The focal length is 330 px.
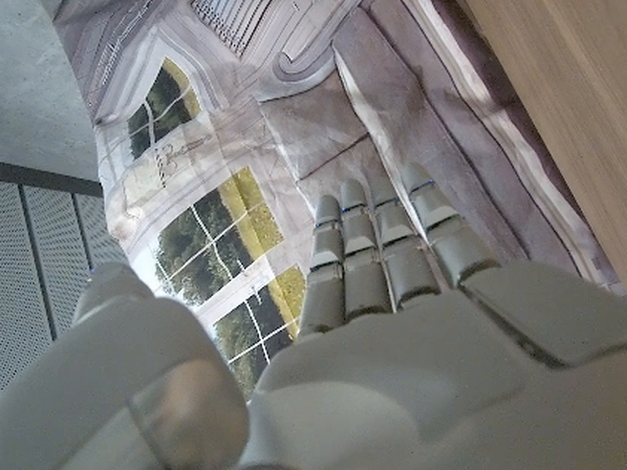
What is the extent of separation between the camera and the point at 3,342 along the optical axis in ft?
3.725

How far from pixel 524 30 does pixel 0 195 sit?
168.5cm

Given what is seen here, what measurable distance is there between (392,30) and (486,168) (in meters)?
0.266

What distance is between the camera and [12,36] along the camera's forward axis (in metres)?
0.972

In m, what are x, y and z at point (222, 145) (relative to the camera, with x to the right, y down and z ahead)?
(-0.169, -0.156, 0.641)

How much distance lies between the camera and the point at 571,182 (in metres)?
0.427

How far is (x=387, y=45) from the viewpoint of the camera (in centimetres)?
56.9

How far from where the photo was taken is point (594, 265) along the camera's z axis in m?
0.429

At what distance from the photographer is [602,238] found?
409 mm

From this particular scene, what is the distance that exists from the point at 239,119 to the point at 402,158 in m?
0.324

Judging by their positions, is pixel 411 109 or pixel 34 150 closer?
pixel 411 109

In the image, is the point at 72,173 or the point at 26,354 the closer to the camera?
the point at 26,354

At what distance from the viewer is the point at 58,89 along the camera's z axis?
45.87 inches

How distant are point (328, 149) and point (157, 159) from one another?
0.358 metres

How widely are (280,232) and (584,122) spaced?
16.69 inches

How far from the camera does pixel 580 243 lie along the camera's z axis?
43.8cm

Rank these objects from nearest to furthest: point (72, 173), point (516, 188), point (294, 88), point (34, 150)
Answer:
point (516, 188) < point (294, 88) < point (34, 150) < point (72, 173)

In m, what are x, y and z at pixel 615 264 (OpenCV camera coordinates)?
(0.386, 0.034, 0.404)

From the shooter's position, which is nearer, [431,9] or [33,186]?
[431,9]

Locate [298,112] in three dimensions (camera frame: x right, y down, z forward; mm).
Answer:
(-26, -209, 624)

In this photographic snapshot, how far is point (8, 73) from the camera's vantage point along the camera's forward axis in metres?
1.058

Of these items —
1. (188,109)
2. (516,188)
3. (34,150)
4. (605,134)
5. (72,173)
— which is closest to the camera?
(605,134)

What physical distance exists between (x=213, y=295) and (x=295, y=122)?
327 mm
